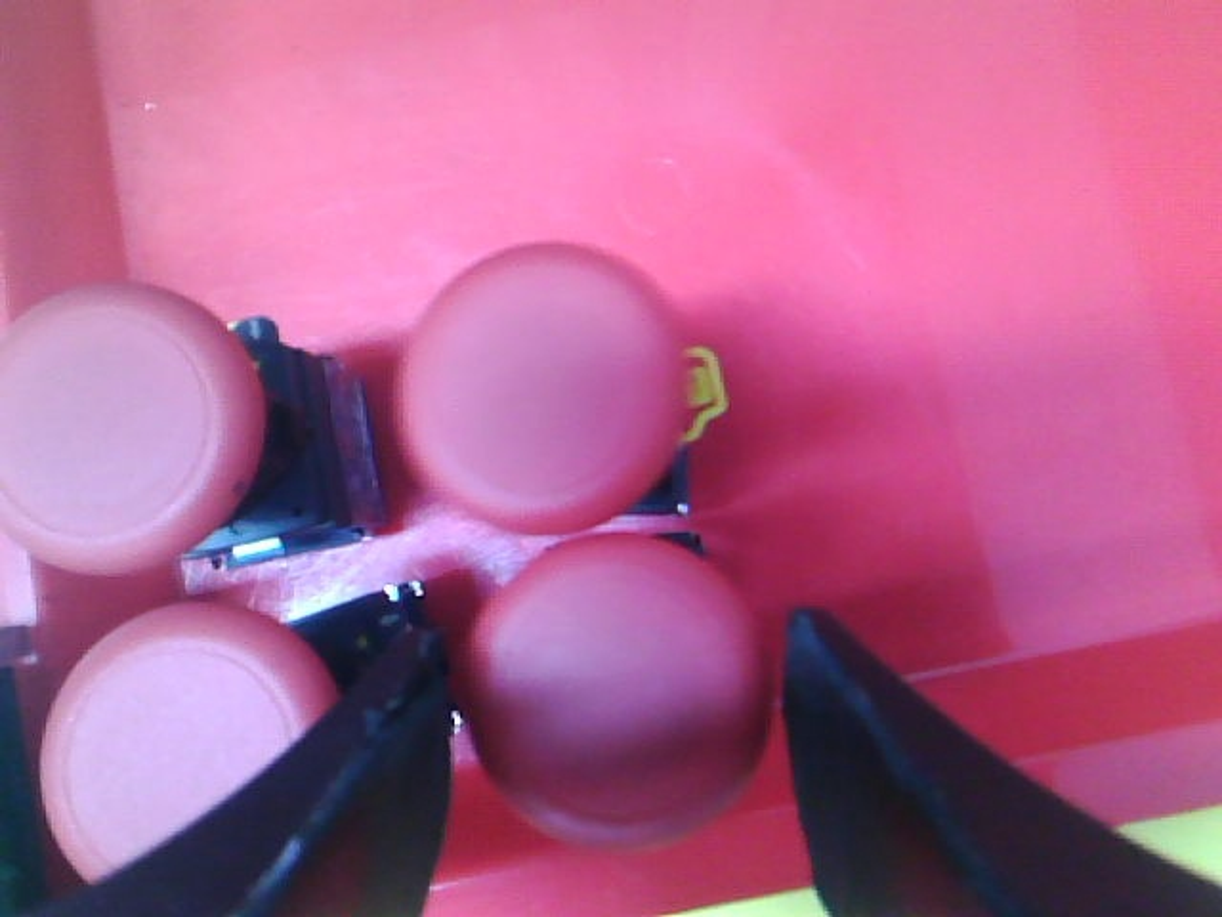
Is the red button small enough across to fit a 66 millimeters opening? Yes or no?
yes
Could you estimate how far the yellow strip is from the camera?
185 millimeters
